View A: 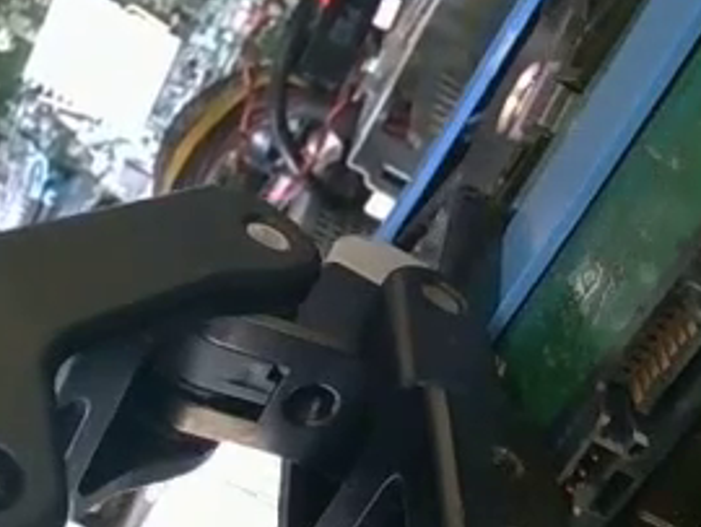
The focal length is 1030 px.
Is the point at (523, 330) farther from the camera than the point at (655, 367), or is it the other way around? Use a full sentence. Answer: Between the point at (523, 330) and the point at (655, 367), the greater distance from the camera belongs to the point at (523, 330).
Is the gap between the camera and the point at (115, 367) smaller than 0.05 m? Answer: Nope.
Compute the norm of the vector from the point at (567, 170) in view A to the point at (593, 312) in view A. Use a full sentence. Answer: Between the point at (567, 170) in view A and the point at (593, 312) in view A, the distance is 0.025 m.
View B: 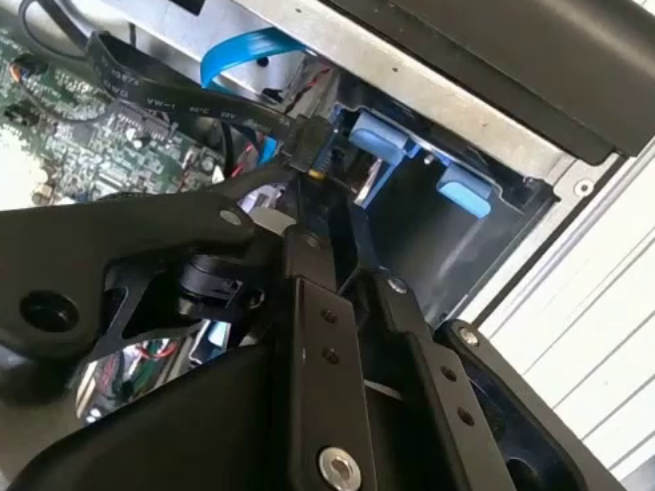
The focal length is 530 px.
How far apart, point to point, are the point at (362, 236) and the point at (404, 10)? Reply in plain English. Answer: Straight-line distance, the point at (362, 236) to the point at (404, 10): 0.058 m.
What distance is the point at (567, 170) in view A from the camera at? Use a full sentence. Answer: Measured from the camera, the point at (567, 170) in view A is 0.129 m away.
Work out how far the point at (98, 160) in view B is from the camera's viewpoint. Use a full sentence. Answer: The estimated depth of the point at (98, 160) in view B from the camera is 0.307 m.
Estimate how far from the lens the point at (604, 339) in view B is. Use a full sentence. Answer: The camera is separated from the point at (604, 339) in view B by 0.366 m.
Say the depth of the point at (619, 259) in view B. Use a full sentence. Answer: The image puts the point at (619, 259) in view B at a depth of 0.338 m.
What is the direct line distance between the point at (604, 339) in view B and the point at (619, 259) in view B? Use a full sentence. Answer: distance from the point at (604, 339) in view B to the point at (619, 259) in view B is roughly 0.062 m
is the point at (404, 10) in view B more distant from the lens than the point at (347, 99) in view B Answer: Nope.
